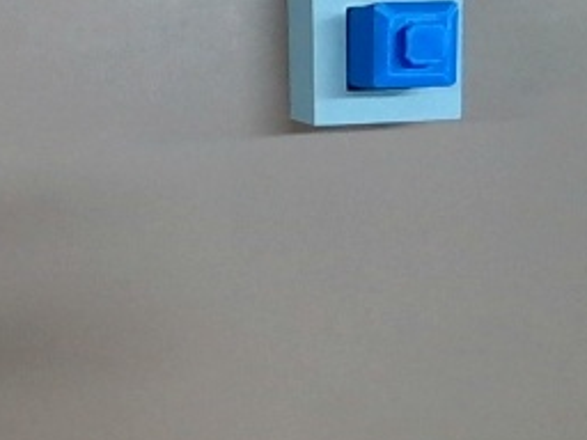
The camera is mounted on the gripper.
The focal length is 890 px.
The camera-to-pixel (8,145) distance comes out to 58.9 cm.
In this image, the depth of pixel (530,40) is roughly 64.8 cm.
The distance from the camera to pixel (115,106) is 60.0 cm.
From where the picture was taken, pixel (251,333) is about 64.5 cm away.
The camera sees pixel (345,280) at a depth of 65.2 cm.
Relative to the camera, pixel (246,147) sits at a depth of 62.2 cm.
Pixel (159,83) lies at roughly 60.3 cm from the camera.
